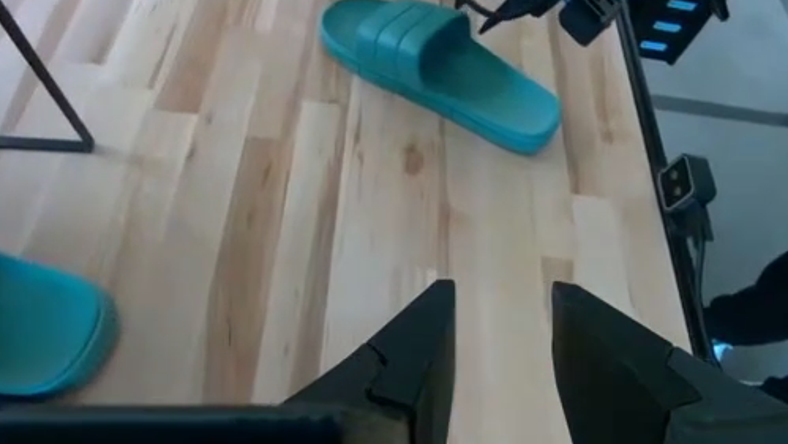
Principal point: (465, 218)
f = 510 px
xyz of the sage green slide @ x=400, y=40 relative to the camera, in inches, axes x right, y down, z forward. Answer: [-2.4, -6.6, 19.0]
